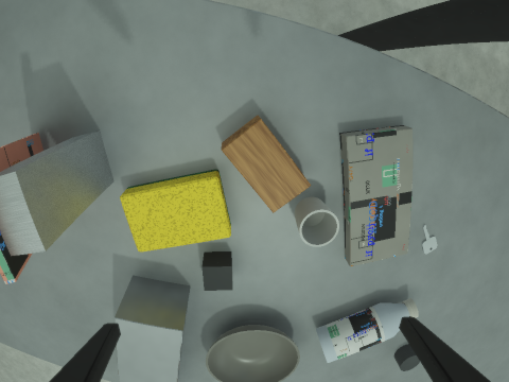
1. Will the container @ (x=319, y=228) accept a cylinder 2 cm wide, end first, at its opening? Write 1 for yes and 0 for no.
1
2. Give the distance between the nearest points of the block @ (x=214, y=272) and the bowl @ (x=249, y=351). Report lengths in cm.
6 cm
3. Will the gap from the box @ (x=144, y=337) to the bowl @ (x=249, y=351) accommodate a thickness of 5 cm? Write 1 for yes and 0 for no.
0
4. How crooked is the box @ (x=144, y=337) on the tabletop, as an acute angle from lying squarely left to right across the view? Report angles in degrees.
78 deg
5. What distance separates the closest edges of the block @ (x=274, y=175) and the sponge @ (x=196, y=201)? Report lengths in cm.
2 cm
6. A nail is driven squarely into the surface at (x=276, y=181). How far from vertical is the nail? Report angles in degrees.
0 deg
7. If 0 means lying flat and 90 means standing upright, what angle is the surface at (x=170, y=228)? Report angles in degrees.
0 deg
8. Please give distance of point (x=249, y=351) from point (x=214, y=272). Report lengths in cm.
17 cm
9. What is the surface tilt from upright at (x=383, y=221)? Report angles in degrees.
90 deg
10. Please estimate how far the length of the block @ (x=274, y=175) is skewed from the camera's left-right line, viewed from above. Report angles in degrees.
53 deg
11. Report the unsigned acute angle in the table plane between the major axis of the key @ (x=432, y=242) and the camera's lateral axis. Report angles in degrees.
62 deg
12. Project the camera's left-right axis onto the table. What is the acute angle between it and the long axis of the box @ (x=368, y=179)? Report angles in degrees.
82 deg
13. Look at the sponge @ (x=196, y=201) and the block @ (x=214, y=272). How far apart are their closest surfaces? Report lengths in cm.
3 cm
